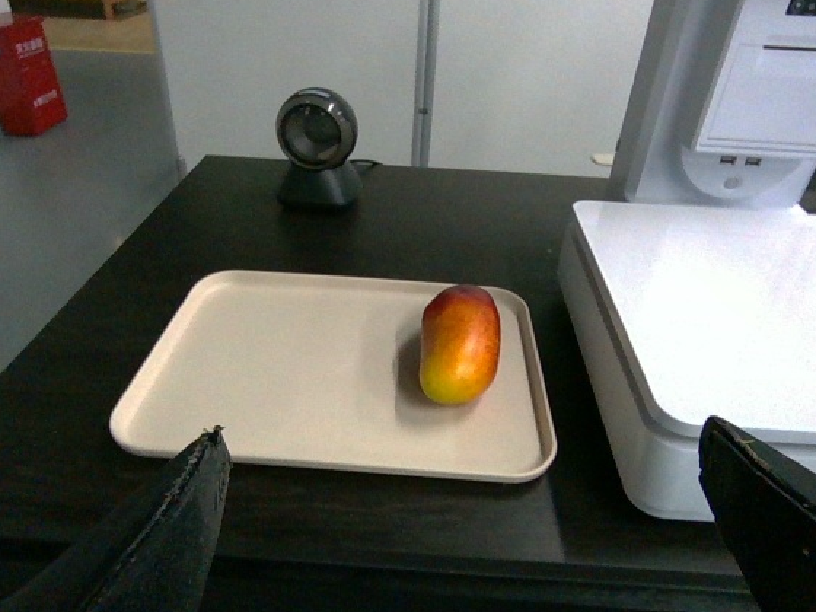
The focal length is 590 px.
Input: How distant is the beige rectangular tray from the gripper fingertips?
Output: ~37.9 centimetres
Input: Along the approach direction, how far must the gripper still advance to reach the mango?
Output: ~27.9 centimetres
